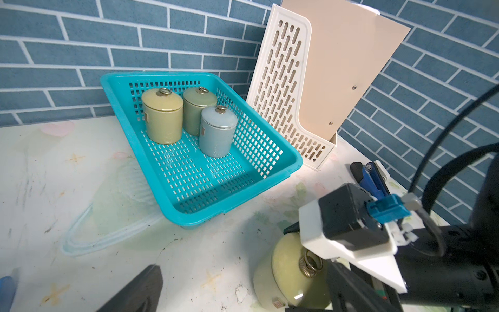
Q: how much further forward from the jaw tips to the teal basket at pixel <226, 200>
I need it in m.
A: Around 0.126 m to go.
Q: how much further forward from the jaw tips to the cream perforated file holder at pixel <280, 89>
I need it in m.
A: Around 0.380 m to go.
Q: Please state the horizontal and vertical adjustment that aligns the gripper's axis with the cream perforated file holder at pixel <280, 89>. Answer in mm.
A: Shift 86 mm to the right and 55 mm up.
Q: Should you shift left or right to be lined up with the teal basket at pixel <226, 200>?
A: Left, as far as I can tell.
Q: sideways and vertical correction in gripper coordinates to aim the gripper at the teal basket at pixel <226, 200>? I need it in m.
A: The sideways and vertical offset from the gripper's axis to the teal basket at pixel <226, 200> is 0.024 m to the left and 0.054 m down.
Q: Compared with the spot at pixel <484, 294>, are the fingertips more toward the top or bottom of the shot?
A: The fingertips are closer to the top edge than the spot at pixel <484, 294>.
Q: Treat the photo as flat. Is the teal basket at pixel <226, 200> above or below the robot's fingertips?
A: The teal basket at pixel <226, 200> appears above the robot's fingertips in the photo.
